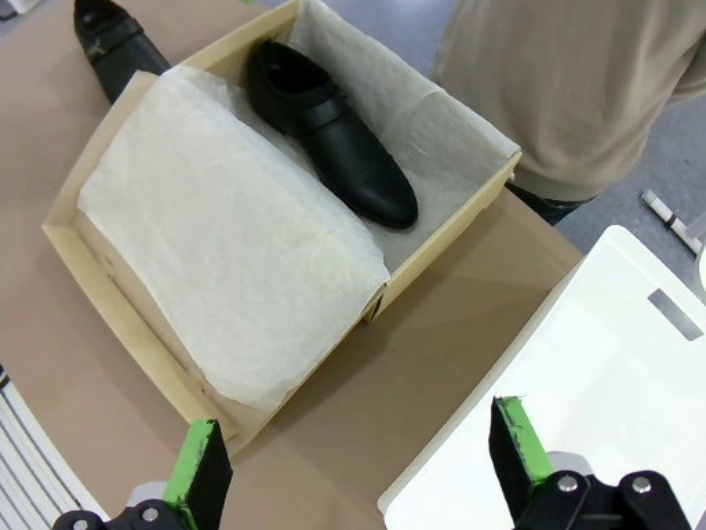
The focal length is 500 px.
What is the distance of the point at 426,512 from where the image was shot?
1.490 feet

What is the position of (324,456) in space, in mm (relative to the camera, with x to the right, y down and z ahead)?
(-28, 189, 471)

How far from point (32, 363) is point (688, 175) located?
7.623 ft

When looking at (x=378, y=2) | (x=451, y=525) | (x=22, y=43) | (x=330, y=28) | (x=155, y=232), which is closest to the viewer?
(x=451, y=525)

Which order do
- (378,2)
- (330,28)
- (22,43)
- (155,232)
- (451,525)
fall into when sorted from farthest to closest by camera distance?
1. (378,2)
2. (22,43)
3. (330,28)
4. (155,232)
5. (451,525)

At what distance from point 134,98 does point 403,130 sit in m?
0.310

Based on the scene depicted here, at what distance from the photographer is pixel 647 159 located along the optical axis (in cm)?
182.8

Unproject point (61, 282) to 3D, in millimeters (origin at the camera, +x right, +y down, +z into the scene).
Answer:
(-338, 21, 513)

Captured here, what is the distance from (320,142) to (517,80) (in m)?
0.266

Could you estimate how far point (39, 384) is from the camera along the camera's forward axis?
0.466 meters

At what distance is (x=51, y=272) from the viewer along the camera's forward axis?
0.516 m

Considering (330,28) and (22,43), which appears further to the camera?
(22,43)

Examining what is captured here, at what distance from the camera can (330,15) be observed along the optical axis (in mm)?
547

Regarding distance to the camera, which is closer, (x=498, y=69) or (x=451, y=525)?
(x=451, y=525)

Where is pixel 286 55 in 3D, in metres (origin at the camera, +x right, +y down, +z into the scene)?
(-0.080, -0.248, 0.556)

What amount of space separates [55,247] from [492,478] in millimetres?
527

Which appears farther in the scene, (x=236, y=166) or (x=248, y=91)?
(x=248, y=91)

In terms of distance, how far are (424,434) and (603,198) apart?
1581mm

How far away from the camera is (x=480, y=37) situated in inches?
23.13

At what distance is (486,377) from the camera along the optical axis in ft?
1.639

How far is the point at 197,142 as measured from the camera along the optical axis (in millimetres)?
467

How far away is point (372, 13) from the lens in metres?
1.982

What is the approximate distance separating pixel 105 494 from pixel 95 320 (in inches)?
7.42
